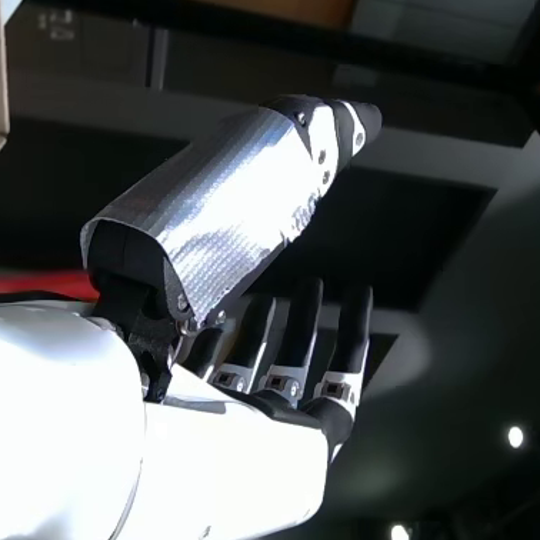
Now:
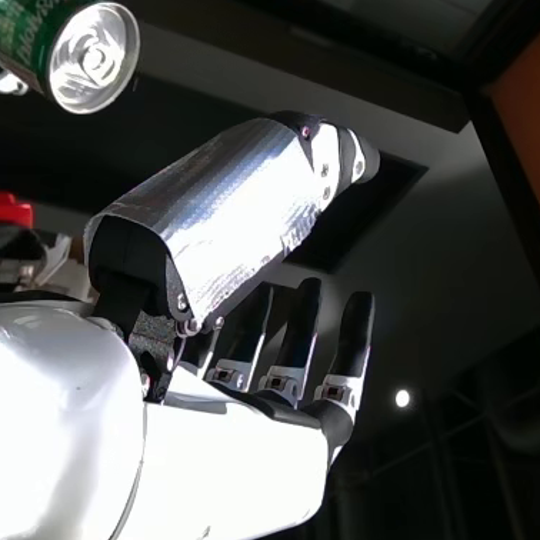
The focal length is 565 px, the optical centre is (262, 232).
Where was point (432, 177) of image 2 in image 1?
[503, 199]
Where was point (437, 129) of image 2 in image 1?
[500, 147]
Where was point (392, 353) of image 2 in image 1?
[495, 391]
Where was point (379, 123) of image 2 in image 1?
[436, 152]
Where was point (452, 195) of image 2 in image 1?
[528, 212]
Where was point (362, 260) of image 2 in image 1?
[444, 294]
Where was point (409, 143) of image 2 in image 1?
[472, 167]
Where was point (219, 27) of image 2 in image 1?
[265, 88]
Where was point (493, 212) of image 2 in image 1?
out of view
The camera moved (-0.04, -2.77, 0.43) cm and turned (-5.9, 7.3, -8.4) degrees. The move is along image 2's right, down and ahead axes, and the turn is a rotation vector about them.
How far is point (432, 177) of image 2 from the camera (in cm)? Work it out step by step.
In image 1: (503, 199)
Lens distortion: small
Corrected for the turn = (503, 199) rotated by (5.9, -7.3, 8.4) degrees = (430, 172)
Parallax in y = 172 − 177 = -5 px, too small to triangulate
Depth by eye ≈ 278.5 cm
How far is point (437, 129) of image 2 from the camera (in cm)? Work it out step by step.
In image 1: (500, 147)
Lens distortion: small
Corrected for the turn = (500, 147) rotated by (5.9, -7.3, 8.4) degrees = (436, 122)
Parallax in y = 122 − 129 = -7 px, too small to triangulate
Depth by eye ≈ 254.5 cm
